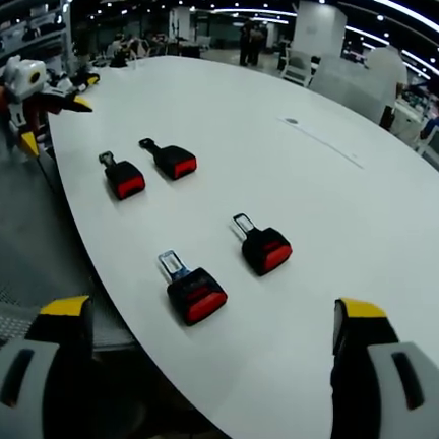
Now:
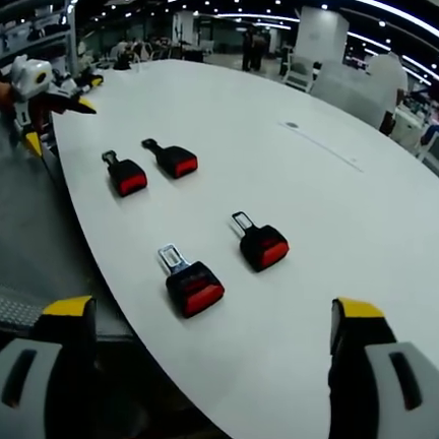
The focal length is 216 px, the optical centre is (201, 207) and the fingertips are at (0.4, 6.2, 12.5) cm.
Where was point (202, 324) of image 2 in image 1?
[205, 331]
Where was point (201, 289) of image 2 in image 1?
[204, 296]
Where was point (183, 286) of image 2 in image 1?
[185, 293]
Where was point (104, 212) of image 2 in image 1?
[102, 217]
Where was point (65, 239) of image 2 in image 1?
[63, 246]
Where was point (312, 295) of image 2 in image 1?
[315, 298]
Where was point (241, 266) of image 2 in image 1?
[243, 270]
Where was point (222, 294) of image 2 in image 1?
[224, 300]
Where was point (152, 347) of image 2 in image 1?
[153, 353]
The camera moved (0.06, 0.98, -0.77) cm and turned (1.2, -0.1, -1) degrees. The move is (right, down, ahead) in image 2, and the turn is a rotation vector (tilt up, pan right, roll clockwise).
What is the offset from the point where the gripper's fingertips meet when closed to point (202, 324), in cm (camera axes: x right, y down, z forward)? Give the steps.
In image 1: (205, 331)
Lens distortion: too large to triangulate
Estimated depth ≈ 20.3 cm
Right of the camera ≈ 0.2 cm
Down from the camera ≈ 12.4 cm
Offset = (right, down, depth) − fingertips = (0.2, 12.4, 20.3) − (0.4, 6.2, 12.5) = (-0.2, 6.2, 7.8) cm
Would the fingertips close on that exact spot? no
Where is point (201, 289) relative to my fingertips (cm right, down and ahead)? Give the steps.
In image 1: (204, 296)
Lens distortion: too large to triangulate
Estimated depth ≈ 20.5 cm
Right of the camera ≈ 0.1 cm
Down from the camera ≈ 8.2 cm
Offset = (right, down, depth) − fingertips = (0.1, 8.2, 20.5) − (0.4, 6.2, 12.5) = (-0.3, 2.0, 8.0) cm
Would the fingertips close on that exact spot? no
